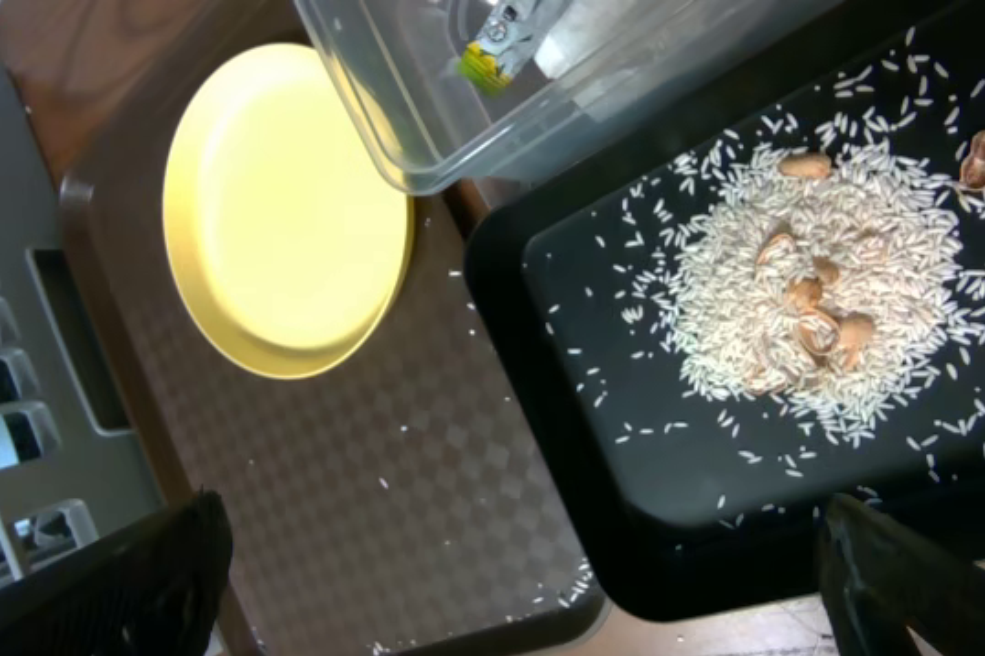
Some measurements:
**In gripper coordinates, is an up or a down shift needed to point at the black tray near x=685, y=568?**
Down

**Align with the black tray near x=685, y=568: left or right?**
Right

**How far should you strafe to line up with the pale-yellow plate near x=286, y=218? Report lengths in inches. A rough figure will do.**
5 inches left

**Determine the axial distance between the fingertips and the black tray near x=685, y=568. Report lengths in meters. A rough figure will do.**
Approx. 0.13 meters

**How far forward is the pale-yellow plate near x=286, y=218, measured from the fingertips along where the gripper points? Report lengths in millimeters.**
Approx. 273 millimeters

